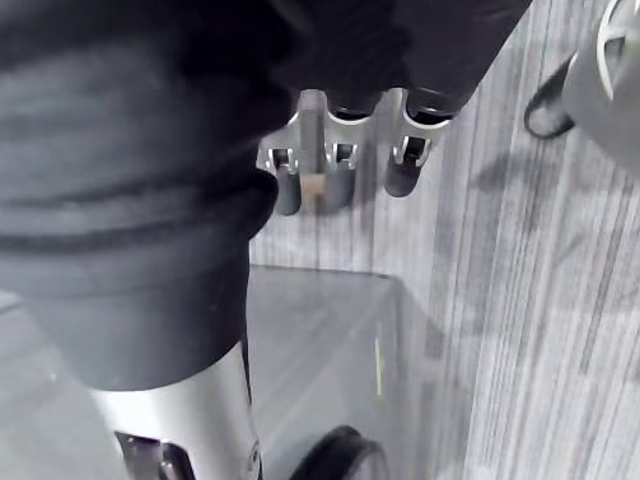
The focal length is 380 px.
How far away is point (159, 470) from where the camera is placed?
76 millimetres

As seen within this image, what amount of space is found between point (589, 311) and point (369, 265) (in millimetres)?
345

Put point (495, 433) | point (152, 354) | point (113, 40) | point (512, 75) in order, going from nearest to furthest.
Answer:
point (113, 40), point (152, 354), point (512, 75), point (495, 433)

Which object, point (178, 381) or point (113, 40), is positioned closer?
point (113, 40)

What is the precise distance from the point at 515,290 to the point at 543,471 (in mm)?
327

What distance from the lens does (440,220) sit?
0.613 meters

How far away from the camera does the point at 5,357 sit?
370mm

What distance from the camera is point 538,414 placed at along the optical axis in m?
0.620

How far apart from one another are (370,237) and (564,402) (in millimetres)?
413

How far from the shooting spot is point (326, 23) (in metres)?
0.066

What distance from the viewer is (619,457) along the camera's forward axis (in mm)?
588

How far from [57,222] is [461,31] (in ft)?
0.250

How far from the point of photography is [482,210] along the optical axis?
23.18 inches

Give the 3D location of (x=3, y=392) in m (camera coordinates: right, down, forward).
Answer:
(-0.251, 0.121, 0.314)

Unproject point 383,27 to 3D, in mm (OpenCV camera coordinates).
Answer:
(12, -39, 72)

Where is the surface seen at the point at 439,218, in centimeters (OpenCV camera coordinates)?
(19.4, -3.5, 61.4)

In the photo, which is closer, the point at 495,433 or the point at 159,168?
the point at 159,168

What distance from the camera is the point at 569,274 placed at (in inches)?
22.25

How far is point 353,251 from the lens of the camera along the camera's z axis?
67.3 cm

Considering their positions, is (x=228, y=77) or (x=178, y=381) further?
(x=178, y=381)

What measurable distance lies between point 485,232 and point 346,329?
0.300 metres

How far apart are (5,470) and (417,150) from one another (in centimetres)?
29.8

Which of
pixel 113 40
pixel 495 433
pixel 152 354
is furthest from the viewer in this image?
pixel 495 433
